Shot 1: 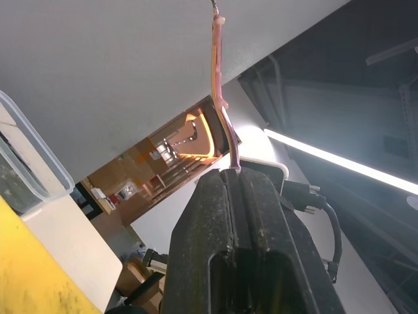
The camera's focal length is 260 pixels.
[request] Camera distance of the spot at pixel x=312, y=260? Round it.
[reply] Roughly 6 cm.
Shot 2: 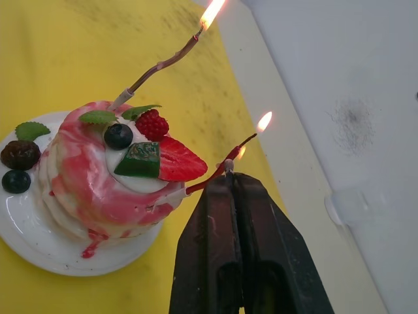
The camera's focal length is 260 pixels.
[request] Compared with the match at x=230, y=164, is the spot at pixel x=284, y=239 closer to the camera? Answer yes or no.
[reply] Yes.
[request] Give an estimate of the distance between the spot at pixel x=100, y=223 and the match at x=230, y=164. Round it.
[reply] It's about 8 cm.
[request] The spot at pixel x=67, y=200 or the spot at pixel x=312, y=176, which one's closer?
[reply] The spot at pixel x=67, y=200 is the nearer one.
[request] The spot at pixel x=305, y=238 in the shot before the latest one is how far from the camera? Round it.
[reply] It's about 6 cm away.
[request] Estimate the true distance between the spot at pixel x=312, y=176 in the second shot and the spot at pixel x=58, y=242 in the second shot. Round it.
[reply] roughly 51 cm
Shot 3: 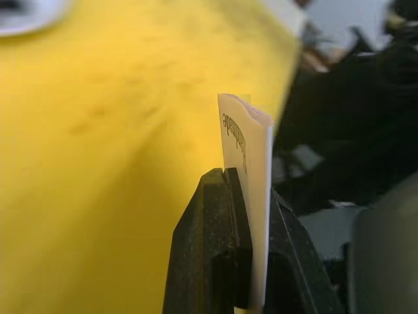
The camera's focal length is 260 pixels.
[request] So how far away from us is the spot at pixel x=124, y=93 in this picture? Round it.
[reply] Roughly 16 cm from the viewpoint.
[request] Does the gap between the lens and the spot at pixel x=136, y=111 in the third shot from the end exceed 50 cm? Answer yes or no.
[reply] Yes.
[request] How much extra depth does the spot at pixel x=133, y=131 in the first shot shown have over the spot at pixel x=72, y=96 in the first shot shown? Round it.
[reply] Something like 27 cm.
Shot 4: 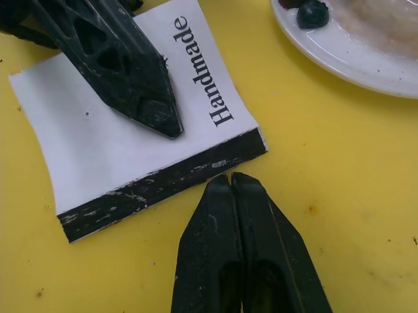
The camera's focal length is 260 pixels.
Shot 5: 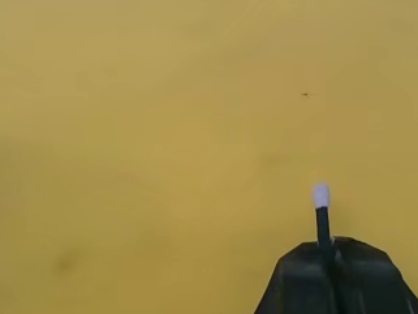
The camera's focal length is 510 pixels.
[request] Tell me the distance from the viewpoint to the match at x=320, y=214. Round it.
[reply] About 12 cm from the camera.
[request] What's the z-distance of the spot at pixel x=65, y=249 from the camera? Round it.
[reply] It's about 12 cm away.
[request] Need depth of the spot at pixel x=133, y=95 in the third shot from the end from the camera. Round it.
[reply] I'd say 16 cm.
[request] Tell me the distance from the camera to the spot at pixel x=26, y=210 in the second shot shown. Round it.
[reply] Its depth is about 15 cm.
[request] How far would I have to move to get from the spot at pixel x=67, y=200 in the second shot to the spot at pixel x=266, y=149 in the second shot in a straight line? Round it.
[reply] It's about 37 cm.
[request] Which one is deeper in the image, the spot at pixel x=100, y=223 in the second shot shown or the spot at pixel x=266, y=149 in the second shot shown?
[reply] That would be the spot at pixel x=266, y=149 in the second shot shown.
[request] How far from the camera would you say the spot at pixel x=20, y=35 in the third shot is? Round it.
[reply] About 13 cm.
